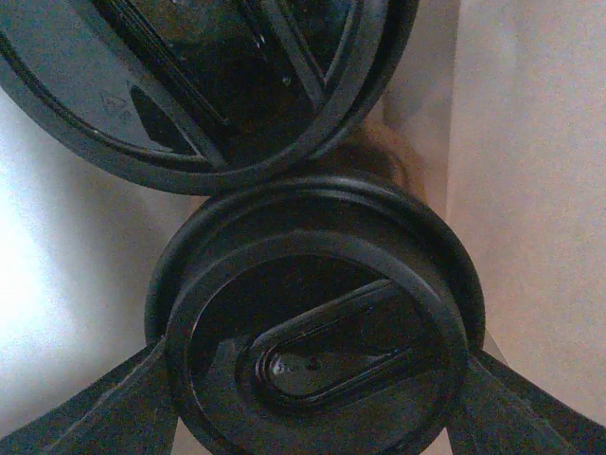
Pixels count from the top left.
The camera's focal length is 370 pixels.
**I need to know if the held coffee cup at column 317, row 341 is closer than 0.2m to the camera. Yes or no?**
yes

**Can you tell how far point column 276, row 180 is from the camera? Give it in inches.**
3in

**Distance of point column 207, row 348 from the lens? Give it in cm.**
8cm

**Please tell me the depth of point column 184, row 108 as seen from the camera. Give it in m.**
0.08m

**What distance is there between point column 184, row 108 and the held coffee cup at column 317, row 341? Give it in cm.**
6cm

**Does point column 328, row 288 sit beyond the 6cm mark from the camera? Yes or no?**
yes

